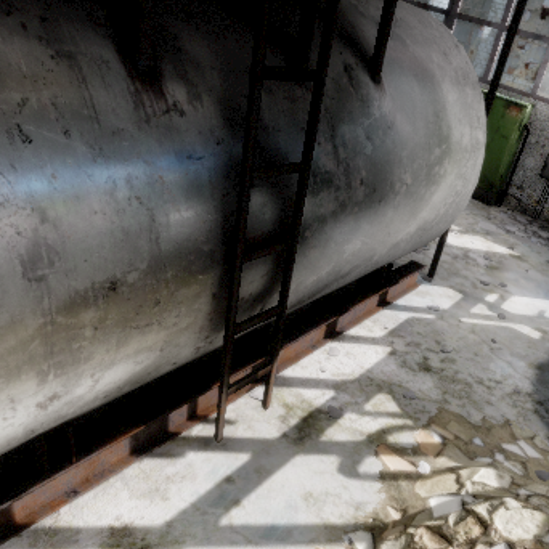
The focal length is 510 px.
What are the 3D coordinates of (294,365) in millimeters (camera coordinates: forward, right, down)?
(5917, 262, 1066)

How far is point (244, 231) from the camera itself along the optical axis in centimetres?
360

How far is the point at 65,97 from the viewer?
2.84 m

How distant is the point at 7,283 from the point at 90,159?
73cm

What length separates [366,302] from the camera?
6999 millimetres

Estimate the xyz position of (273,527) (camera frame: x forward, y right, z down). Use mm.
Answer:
(4007, 4, 2043)

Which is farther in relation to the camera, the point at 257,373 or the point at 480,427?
the point at 480,427

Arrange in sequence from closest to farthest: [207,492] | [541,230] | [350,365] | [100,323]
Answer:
[100,323], [207,492], [350,365], [541,230]

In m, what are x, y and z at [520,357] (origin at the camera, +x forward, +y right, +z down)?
(6.67, 3.48, 1.16)

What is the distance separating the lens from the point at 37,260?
2749mm

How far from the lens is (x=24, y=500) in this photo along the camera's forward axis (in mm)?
3874

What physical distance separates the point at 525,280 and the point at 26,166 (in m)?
8.64

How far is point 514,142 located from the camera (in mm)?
12034

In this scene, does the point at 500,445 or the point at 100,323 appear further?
the point at 500,445

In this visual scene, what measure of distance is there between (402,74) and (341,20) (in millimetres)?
839

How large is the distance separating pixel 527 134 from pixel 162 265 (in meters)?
11.5

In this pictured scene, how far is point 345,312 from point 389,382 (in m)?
1.08

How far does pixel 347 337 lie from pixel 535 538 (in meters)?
3.62

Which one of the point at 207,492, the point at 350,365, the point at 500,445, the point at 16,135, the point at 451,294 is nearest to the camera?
the point at 16,135

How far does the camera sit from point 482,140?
22.2 ft

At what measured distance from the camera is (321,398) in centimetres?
545

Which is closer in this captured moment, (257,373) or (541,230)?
(257,373)

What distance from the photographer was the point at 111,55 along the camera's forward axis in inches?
121
